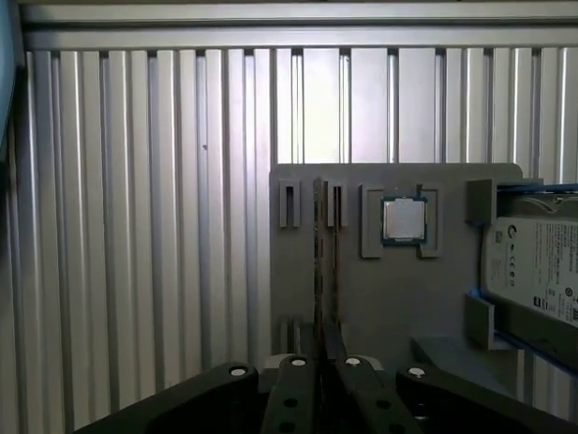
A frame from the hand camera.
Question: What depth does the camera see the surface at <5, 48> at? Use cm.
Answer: 26 centimeters

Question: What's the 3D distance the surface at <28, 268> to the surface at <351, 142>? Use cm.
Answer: 29 centimeters

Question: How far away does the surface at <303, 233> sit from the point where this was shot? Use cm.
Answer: 30 centimeters

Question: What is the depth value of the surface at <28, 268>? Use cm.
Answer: 31 centimeters

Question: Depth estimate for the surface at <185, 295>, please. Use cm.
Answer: 31 centimeters

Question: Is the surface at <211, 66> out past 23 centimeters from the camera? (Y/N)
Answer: Y

